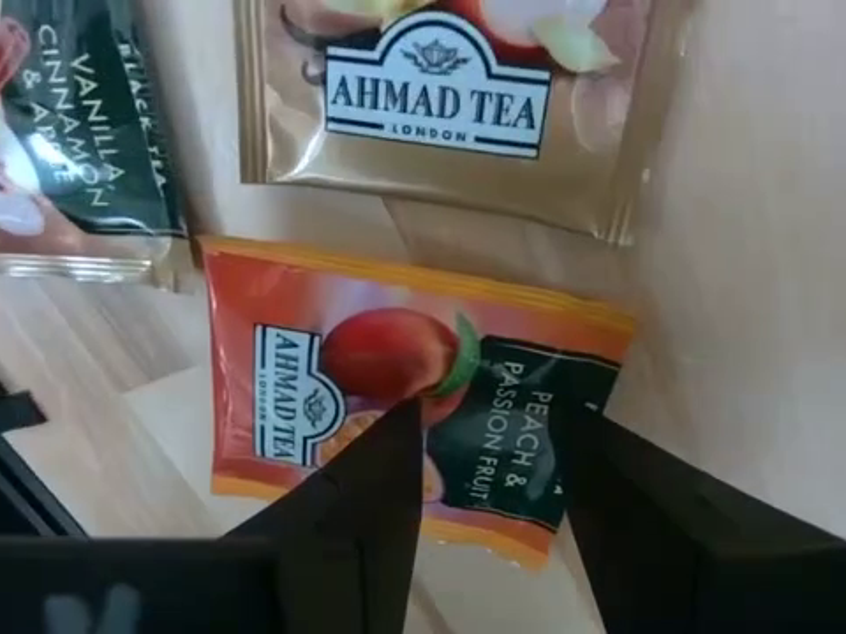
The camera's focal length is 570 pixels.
Query: Tell me how far into the scene the pale sachet at [453, 106] sits, measured from the camera. Tell me briefly.
Result: 7.2 centimeters, roughly.
Query: In tool terms, how much left/right and up/down until the tool tip points at the vanilla cinnamon sachet at [23, 131]? Tell me briefly.
Result: Translate 7.5 centimeters to the left and 5.3 centimeters up.
Query: Which horizontal and vertical shift centers the end effector on the pale sachet at [453, 106]? Tell me briefly.
Result: Correction is 0.9 centimeters to the left and 5.6 centimeters up.
Query: Please report the distance between the lens and the vanilla cinnamon sachet at [23, 131]. Tell me briefly.
Result: Close to 8.8 centimeters.
